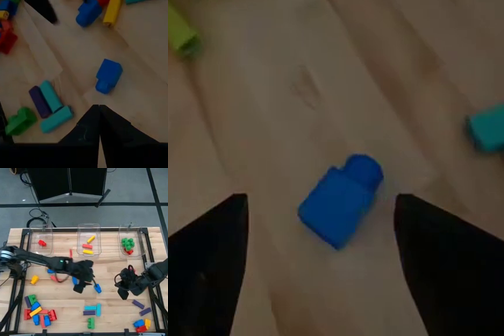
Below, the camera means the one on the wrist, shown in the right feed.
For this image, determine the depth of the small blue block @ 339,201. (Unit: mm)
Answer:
234 millimeters
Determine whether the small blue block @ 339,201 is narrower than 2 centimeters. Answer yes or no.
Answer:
No
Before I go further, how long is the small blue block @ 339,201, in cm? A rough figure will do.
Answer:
6 centimeters
